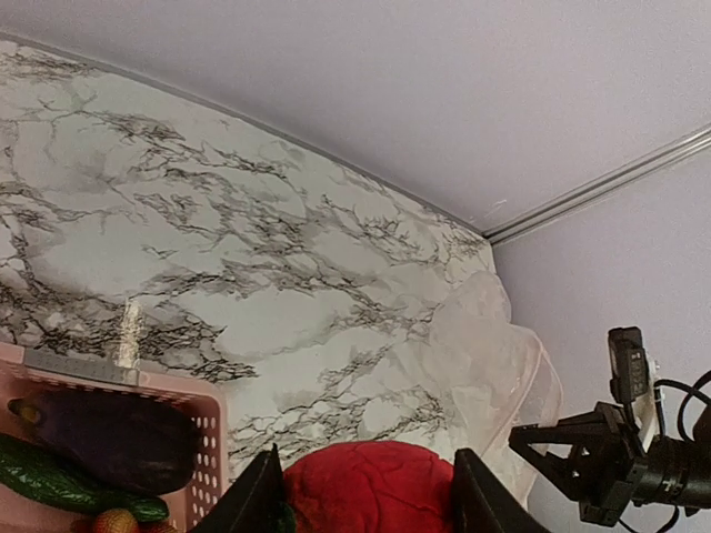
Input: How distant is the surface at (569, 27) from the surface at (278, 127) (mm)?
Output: 422 millimeters
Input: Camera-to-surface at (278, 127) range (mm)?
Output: 496 millimeters
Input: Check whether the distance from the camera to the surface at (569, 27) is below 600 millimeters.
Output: yes
